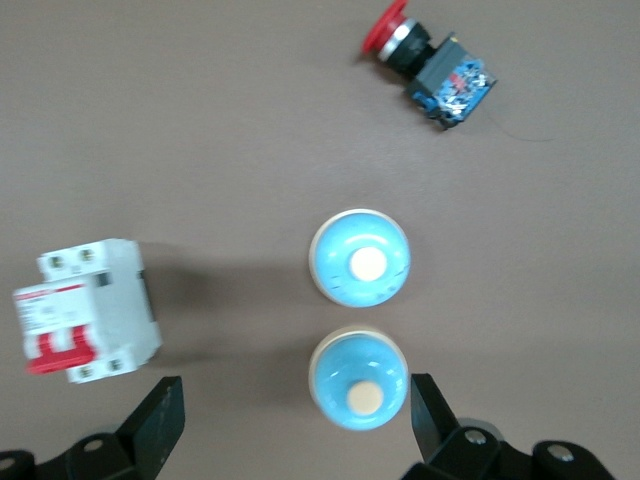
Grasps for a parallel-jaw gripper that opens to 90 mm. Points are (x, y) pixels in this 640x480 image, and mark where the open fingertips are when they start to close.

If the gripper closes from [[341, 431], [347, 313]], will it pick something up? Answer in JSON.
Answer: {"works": true}

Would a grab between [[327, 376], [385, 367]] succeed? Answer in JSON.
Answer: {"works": false, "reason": "too_narrow"}

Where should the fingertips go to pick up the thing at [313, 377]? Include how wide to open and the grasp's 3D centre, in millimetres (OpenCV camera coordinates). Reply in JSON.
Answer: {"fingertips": [[294, 389], [418, 353]], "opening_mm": 85, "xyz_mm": [23, 86, 256]}

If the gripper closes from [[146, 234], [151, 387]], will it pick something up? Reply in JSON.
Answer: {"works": false, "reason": "slips"}

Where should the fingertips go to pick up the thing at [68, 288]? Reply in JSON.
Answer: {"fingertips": [[22, 337], [154, 288]]}

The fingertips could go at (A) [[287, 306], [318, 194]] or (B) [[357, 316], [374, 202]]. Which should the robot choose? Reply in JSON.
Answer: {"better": "B", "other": "slips"}

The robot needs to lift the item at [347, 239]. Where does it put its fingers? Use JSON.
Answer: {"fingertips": [[314, 305], [400, 209]]}

